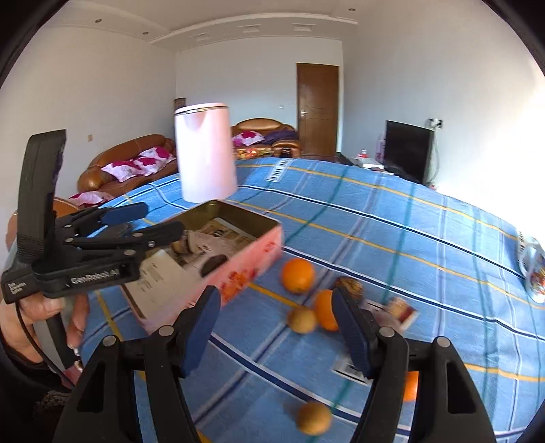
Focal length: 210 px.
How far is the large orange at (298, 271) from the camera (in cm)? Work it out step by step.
True span ≈ 3.8 cm
Edge pixels: (293, 293), (302, 259)
Apparent span = √((302 − 293)² + (293 − 259)²) = 35 px
Depth = focal length × true span / apparent span = 210 × 3.8 / 35 = 22.8 cm
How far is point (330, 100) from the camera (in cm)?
358.6
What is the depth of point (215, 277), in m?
0.190
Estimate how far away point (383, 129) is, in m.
2.108
